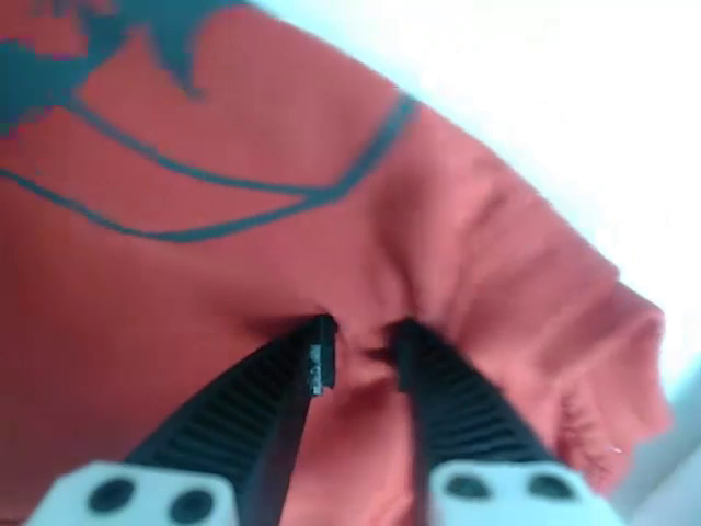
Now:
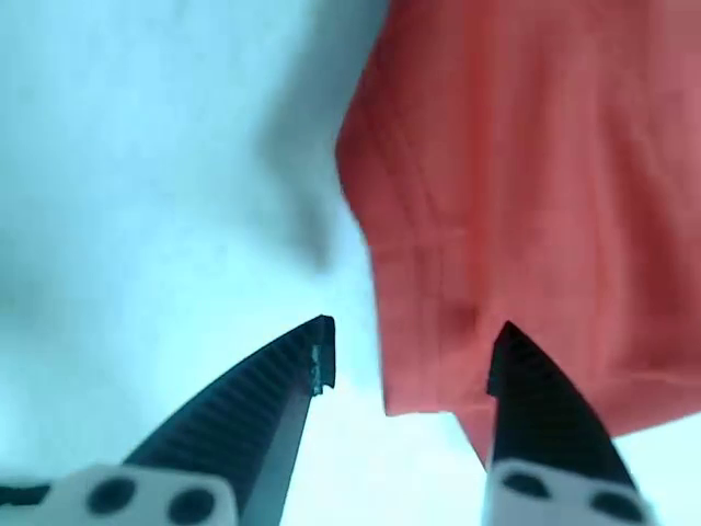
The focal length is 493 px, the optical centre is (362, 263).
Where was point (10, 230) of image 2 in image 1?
out of view
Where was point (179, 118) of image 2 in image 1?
out of view
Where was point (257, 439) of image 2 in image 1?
on the gripper
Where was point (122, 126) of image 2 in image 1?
out of view
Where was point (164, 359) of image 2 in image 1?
out of view
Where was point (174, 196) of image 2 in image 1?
out of view
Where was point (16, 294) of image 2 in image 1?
out of view
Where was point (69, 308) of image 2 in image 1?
out of view
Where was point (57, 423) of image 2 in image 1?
out of view
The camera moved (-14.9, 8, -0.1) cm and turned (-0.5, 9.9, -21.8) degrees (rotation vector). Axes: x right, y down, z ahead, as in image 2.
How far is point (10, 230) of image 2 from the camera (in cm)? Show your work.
Same point in image 1: out of view, so can't triangulate
Estimated depth ≈ 13.0 cm
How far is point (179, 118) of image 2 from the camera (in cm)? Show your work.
Same point in image 1: out of view, so can't triangulate
Estimated depth ≈ 12.3 cm
